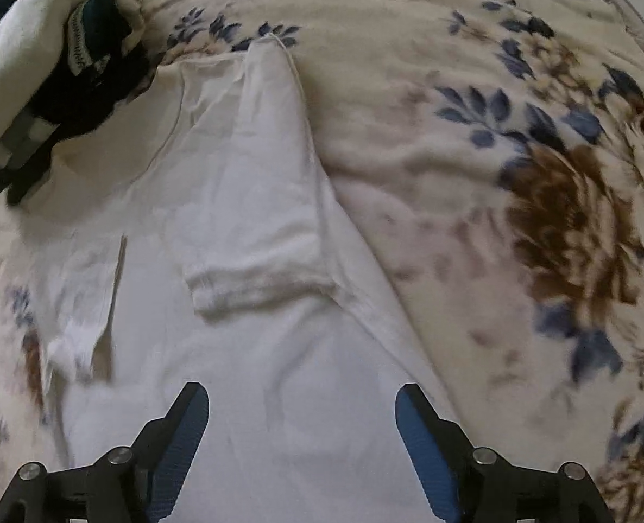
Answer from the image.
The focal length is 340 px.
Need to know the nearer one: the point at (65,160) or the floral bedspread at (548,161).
The floral bedspread at (548,161).
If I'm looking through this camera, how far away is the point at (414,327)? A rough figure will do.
25 cm.
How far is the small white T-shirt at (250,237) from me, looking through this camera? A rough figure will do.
28 cm.
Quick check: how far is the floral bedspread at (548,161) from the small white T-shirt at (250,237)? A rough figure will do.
27 cm.
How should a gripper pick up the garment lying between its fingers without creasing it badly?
It should pinch the garment gently at an edge or shoulder and lift it slowly.
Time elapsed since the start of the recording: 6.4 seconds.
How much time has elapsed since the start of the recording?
The elapsed time since the start of the recording is 6.4 seconds.
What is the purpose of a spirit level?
A spirit level is used to check whether a surface is perfectly horizontal or vertical.
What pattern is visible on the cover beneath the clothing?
The cover has a pattern of brown flowers and dark blue leaves on a pale cream background.
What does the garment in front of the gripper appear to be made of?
It appears to be made of a soft woven or knitted fabric, possibly cotton.
